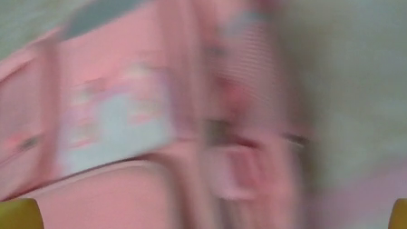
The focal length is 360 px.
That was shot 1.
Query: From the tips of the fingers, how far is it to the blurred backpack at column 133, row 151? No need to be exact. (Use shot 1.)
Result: Distance from the claw tips to the blurred backpack at column 133, row 151 is estimated at 18 centimetres.
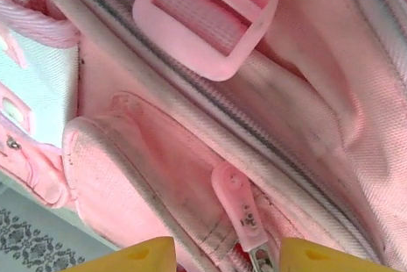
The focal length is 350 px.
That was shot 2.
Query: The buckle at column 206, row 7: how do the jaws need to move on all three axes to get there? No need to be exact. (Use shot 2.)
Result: The gripper-frame move from the fingertips to the buckle at column 206, row 7 is 1 centimetre to the left, 6 centimetres up and 4 centimetres forward.
